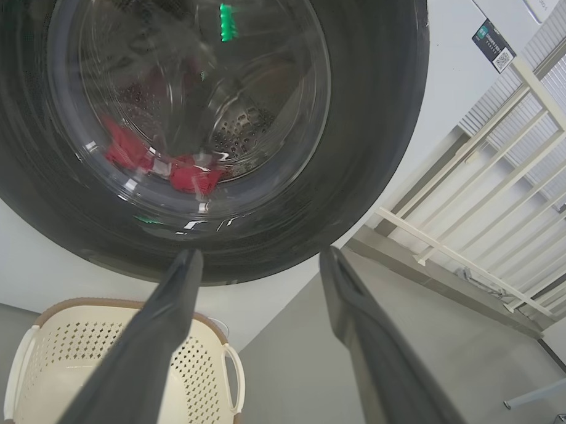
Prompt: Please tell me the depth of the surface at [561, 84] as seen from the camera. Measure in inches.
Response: Looks like 56.7 in.

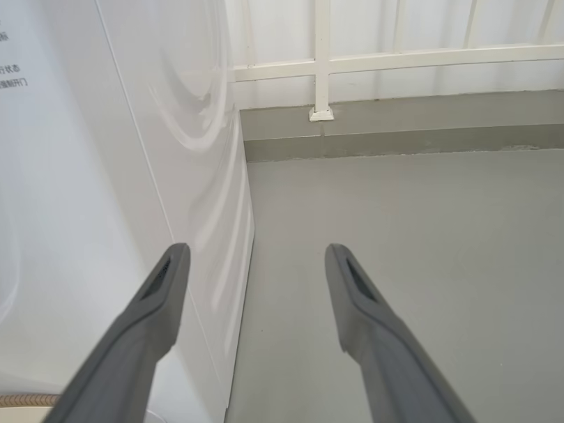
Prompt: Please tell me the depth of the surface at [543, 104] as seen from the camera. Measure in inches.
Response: Looks like 44.3 in.

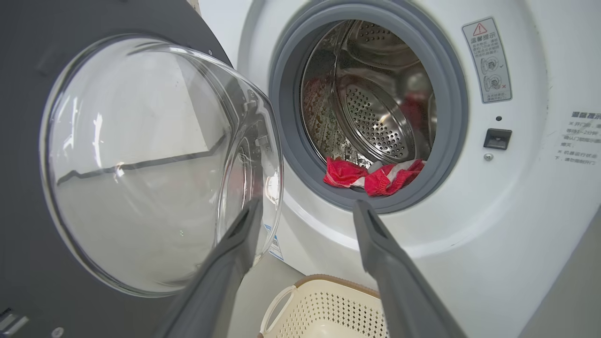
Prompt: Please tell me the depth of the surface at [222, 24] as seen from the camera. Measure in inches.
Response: Looks like 16.6 in.

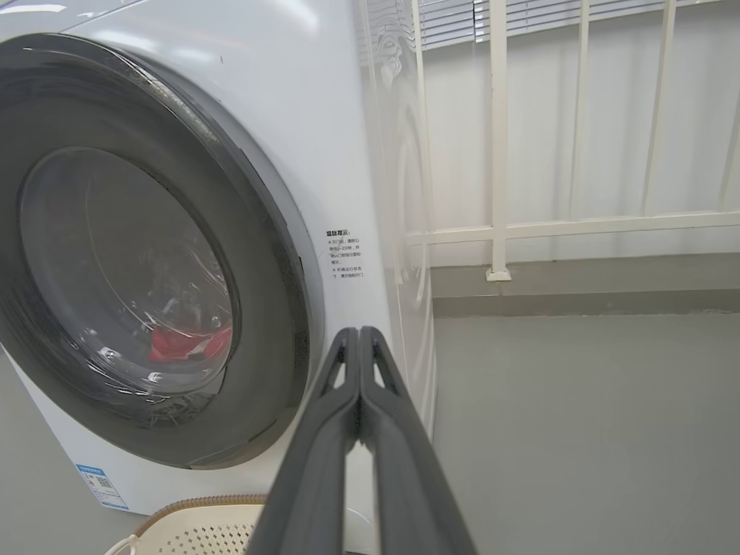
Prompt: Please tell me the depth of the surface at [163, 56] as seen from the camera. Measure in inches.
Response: Looks like 12.7 in.

